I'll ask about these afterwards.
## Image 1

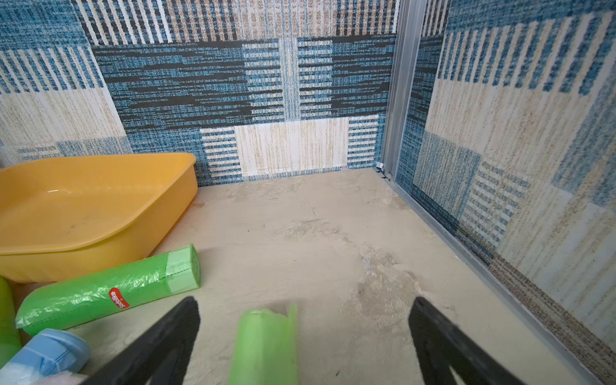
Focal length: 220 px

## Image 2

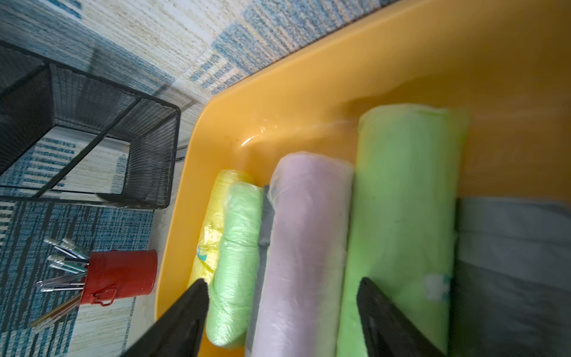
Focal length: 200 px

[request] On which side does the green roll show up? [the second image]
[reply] right
